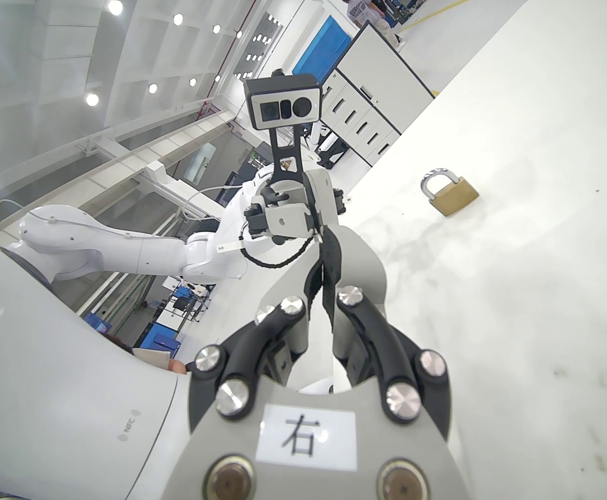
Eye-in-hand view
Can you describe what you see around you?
My gripper is in the foreground beside a white table with a padlock on it. Another robotic arm with a camera-like device is ahead of me, and white robot parts are on the left. The background is a large indoor space with ceiling lights and cabinets.

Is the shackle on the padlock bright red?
No, it's silver.

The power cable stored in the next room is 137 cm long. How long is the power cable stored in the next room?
137 cm

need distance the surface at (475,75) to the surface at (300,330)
About 0.540 m, straight-line.

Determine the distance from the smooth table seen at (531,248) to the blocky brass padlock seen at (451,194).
That's roughly 0.102 m.

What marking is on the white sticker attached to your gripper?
It has a black Chinese character, 右, which means 'right'.

